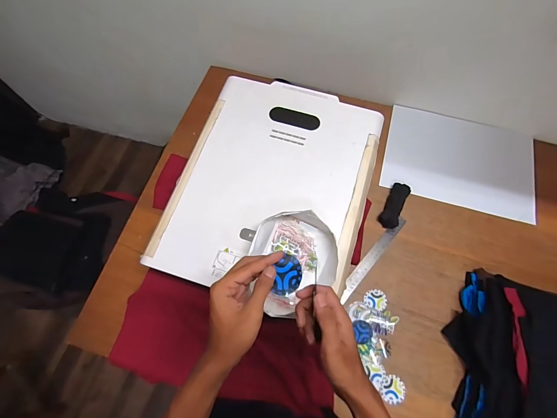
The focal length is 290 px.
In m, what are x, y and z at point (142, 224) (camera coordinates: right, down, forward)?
(-0.364, 0.041, 0.786)

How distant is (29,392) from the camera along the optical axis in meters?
1.287

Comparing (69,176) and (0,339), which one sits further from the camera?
(69,176)

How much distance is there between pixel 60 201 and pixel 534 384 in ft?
5.044

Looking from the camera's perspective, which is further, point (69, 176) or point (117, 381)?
point (69, 176)

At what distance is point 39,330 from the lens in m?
1.409

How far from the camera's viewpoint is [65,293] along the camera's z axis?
0.949 meters

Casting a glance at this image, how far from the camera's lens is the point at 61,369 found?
136.8cm

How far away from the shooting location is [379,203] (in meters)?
0.811

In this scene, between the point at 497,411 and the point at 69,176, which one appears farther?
the point at 69,176

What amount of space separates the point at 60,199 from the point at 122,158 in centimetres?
69.9

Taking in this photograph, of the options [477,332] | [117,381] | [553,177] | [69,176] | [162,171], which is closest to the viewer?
[477,332]

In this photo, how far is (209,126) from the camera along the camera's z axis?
69.7cm

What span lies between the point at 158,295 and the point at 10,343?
126.8 cm

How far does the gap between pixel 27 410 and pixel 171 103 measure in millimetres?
1705

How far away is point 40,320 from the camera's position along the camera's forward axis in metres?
1.432

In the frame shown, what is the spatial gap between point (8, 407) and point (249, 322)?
5.131 ft

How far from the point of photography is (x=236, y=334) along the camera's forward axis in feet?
1.123

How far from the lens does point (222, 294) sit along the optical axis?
1.180 feet

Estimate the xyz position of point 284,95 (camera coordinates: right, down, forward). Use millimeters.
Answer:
(15, -279, 725)

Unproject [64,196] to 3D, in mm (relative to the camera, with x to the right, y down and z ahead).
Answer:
(-877, -51, 1206)

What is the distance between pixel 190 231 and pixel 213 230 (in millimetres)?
49

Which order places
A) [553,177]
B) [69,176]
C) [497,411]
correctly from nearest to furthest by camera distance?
[497,411], [553,177], [69,176]
